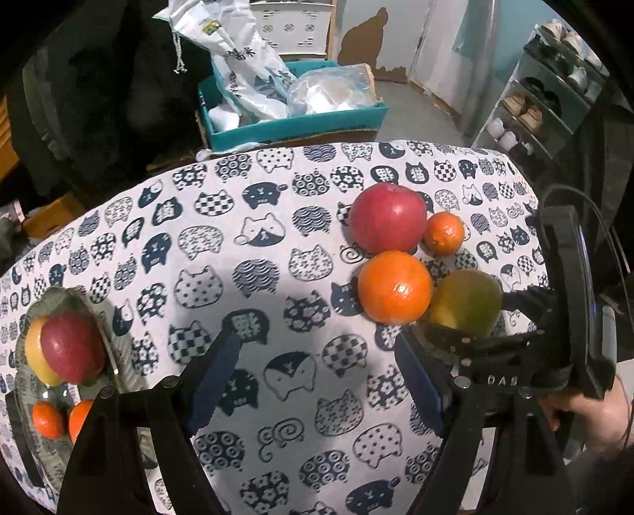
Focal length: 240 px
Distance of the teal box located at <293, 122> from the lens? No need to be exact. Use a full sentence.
The z-distance from the camera to the teal box located at <293, 122> is 35 centimetres.
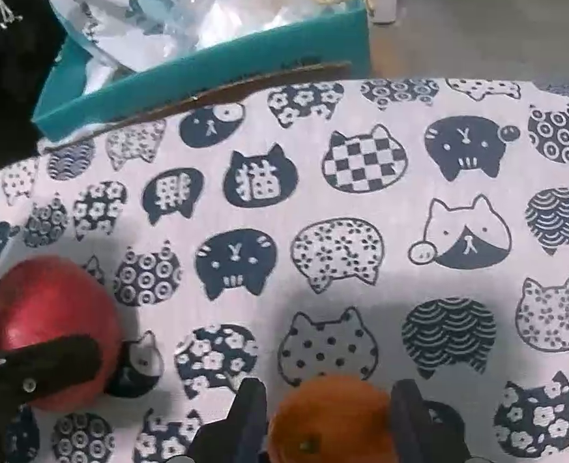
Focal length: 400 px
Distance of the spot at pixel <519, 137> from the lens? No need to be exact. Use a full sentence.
The z-distance from the camera to the spot at pixel <519, 137> is 17 centimetres.
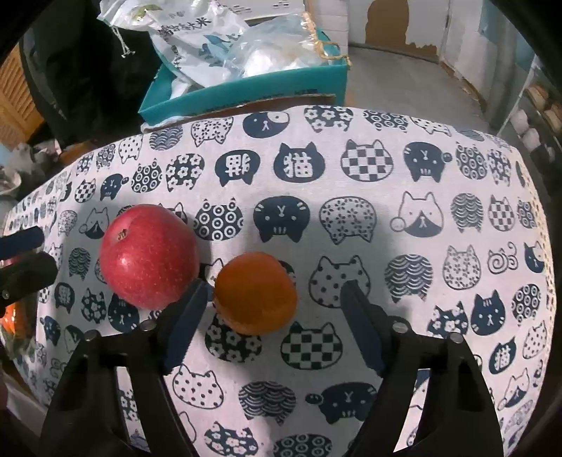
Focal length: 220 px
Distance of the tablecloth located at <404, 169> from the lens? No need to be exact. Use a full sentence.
The z-distance from the camera to the tablecloth located at <404, 169> is 14 centimetres.
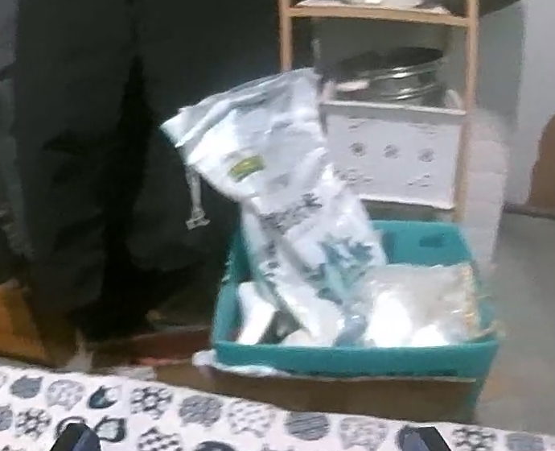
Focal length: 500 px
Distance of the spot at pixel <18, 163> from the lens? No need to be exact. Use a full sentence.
The z-distance from the camera to the spot at pixel <18, 163> is 62 centimetres.
